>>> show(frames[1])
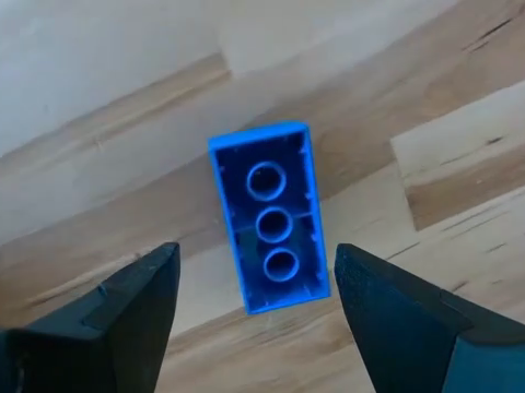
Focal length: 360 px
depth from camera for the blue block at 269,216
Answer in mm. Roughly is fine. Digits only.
118
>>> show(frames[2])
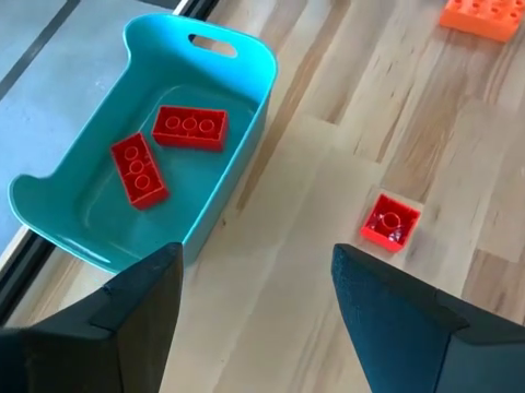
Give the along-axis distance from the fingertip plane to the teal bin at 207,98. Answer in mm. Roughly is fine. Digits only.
264
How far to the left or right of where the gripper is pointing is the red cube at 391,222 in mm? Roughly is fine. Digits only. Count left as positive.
-110
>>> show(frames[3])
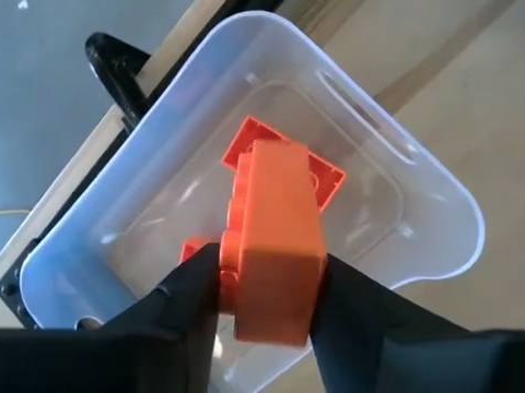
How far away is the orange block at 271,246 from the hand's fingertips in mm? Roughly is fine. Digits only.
29
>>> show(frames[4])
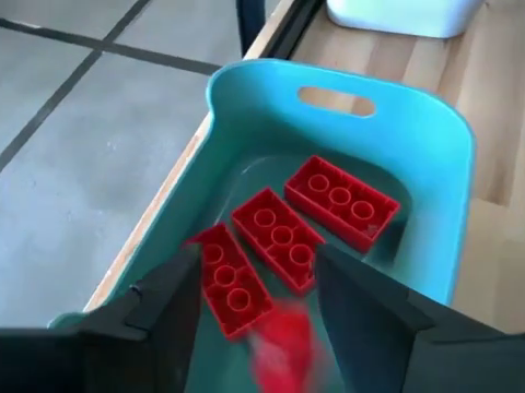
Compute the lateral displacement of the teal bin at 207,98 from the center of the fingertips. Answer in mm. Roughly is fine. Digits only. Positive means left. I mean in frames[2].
+36
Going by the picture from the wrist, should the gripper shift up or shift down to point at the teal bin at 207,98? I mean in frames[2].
up
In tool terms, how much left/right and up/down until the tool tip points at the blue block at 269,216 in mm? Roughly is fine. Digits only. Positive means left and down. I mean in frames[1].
-2, -10
